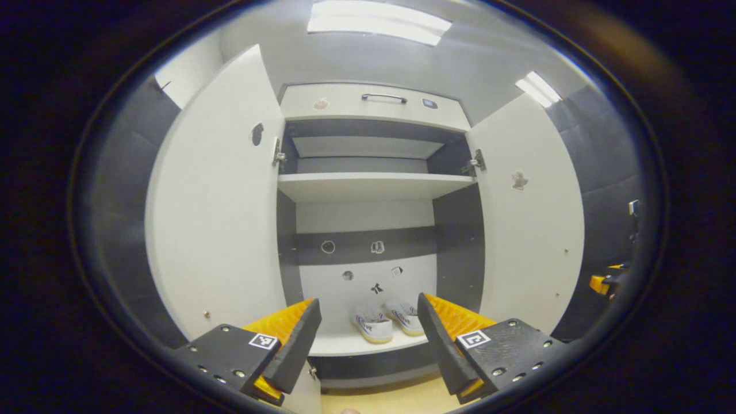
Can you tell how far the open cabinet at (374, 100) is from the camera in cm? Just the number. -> 37.4
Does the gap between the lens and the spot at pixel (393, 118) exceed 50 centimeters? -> No.
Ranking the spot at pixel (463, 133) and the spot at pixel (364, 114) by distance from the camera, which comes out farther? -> spot at pixel (463, 133)
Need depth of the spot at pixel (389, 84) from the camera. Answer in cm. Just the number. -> 40.4
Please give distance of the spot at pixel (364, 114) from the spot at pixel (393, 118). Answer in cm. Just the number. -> 6.5
